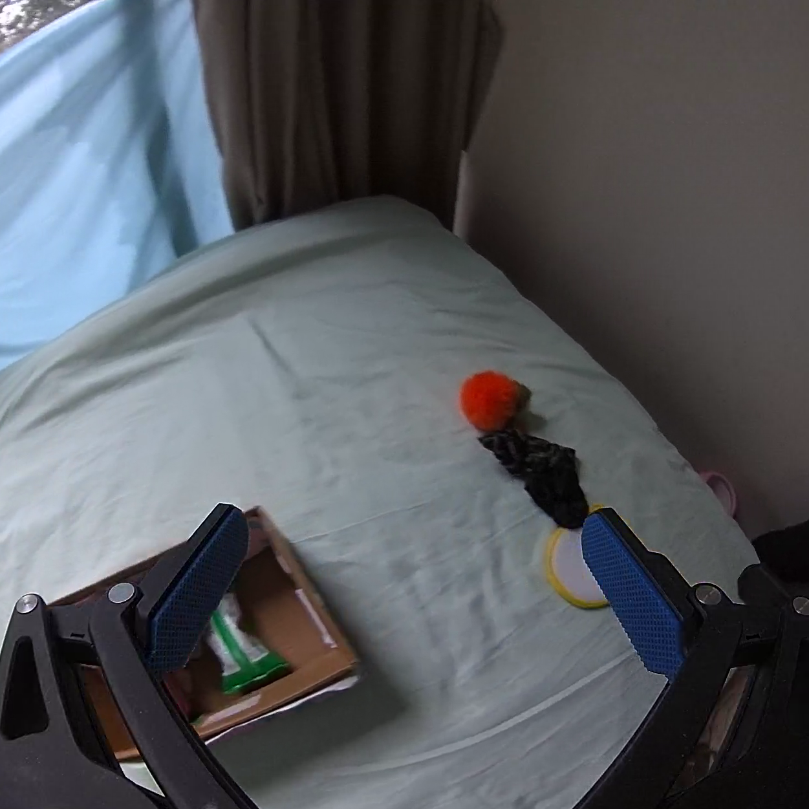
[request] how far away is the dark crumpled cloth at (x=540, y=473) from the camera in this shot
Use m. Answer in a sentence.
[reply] The camera is separated from the dark crumpled cloth at (x=540, y=473) by 0.463m.
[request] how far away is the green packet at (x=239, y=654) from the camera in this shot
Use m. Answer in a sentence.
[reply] The camera is separated from the green packet at (x=239, y=654) by 0.316m.
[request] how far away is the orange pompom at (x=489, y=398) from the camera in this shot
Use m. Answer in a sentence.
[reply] The camera is separated from the orange pompom at (x=489, y=398) by 0.498m.
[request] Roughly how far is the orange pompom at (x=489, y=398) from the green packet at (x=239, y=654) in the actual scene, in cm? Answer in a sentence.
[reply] The distance of the orange pompom at (x=489, y=398) from the green packet at (x=239, y=654) is about 41.8cm.
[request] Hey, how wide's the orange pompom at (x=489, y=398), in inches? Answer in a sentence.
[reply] Measured across, the orange pompom at (x=489, y=398) comes to 3.3in.
